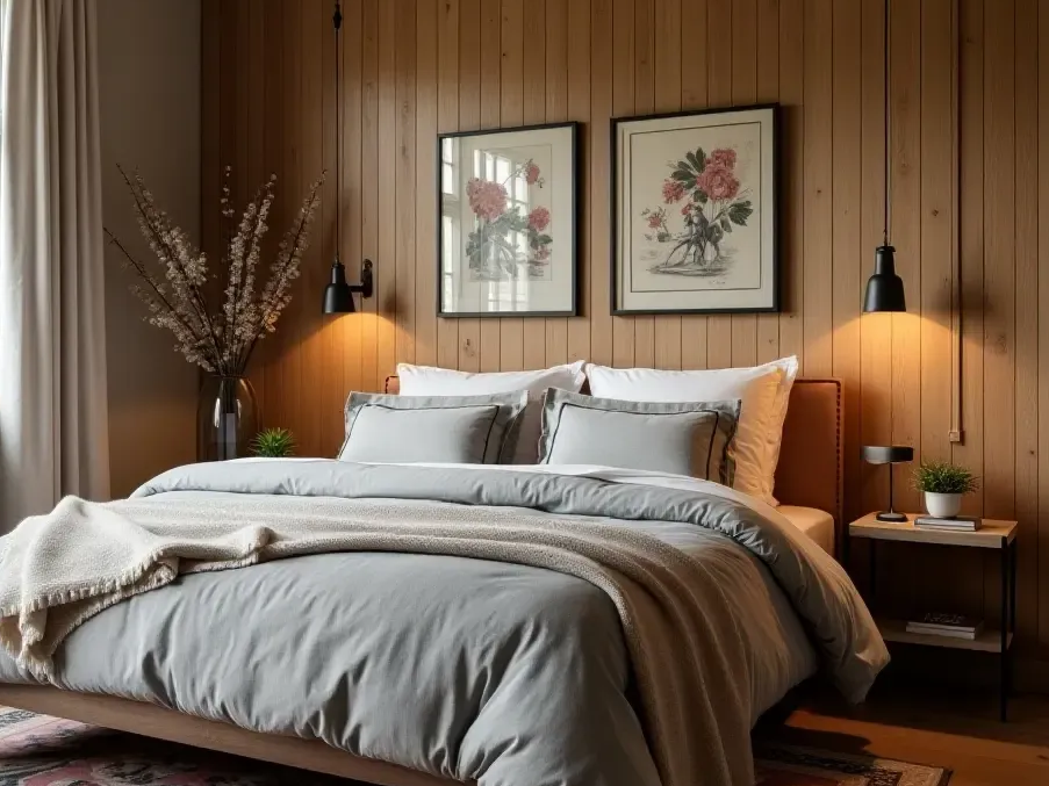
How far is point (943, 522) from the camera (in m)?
3.713
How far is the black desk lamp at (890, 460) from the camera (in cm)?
380.5
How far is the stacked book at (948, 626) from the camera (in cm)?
372.3
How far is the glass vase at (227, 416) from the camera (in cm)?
490.6
